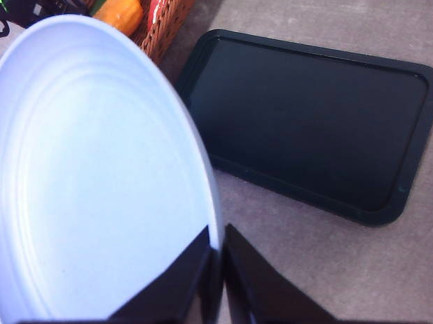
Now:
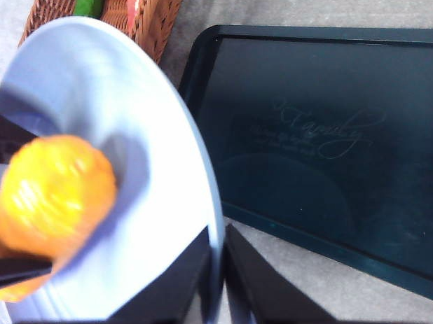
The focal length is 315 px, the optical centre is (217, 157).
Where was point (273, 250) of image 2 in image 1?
[243, 190]
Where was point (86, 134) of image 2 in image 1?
hidden
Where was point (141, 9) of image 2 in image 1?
[167, 3]
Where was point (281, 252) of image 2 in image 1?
[249, 192]
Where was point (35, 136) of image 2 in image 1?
hidden
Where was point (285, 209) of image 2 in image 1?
[256, 161]
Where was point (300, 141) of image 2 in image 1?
[272, 116]
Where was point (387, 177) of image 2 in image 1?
[327, 143]
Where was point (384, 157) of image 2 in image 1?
[326, 130]
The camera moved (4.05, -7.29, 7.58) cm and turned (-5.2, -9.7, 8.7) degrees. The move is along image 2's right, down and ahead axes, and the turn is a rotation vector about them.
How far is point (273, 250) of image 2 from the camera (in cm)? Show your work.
In image 1: (243, 190)
Lens distortion: small
Without the rotation = (243, 190) rotated by (5.2, 9.7, -8.7) degrees = (300, 153)
Shift in y = 153 - 250 = -97 px
Pixels from centre = 153 - 157 = -4 px
Depth = (focal length * move down - pixels from centre * move ahead) / shift = (315 * (-7.29) - (-4) * 7.58) / (-97) = (-2296.35 - (-30.32)) / (-97) = -2266.03 / (-97) = 23.4 cm
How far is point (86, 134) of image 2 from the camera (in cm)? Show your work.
In image 1: hidden, so can't triangulate
Depth by eye: about 17.7 cm
